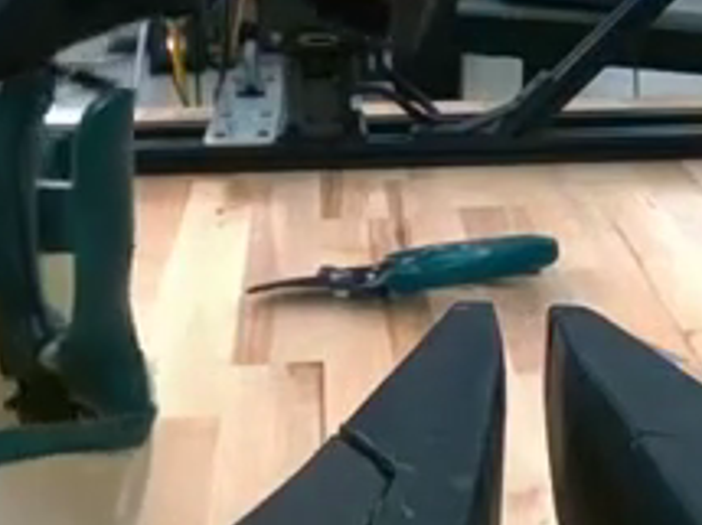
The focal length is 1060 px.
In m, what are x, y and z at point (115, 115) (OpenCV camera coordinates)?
(-0.056, -0.035, 0.255)

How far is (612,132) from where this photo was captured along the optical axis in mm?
709

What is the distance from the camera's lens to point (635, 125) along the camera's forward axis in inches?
28.43

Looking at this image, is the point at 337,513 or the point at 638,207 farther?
the point at 638,207

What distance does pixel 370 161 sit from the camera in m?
0.698

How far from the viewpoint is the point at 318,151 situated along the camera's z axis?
69.2cm

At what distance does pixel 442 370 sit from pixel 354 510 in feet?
0.081

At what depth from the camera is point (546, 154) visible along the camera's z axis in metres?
0.700

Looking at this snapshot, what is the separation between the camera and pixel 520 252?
0.526m

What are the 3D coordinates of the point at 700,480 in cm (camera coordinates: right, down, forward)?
(2.3, 1.4, 6.8)

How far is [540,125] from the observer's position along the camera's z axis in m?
0.717

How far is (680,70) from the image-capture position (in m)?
0.936

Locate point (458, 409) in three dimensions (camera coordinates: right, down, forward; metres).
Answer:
(0.008, 0.011, 0.080)

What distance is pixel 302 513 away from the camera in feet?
0.217

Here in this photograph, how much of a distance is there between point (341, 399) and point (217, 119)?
32.4cm

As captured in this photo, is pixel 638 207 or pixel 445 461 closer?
pixel 445 461

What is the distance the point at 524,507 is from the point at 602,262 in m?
0.200

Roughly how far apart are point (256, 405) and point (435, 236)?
182 millimetres

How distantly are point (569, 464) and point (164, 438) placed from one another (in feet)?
1.166

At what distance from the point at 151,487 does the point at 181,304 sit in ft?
0.452
